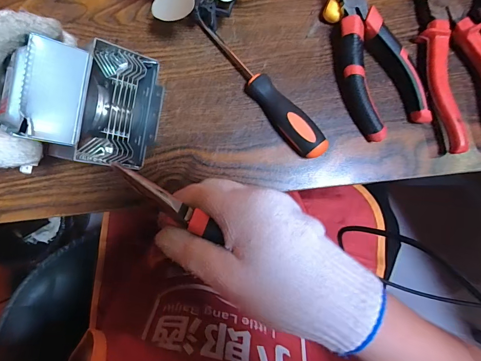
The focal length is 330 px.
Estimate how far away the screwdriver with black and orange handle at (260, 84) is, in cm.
31.8
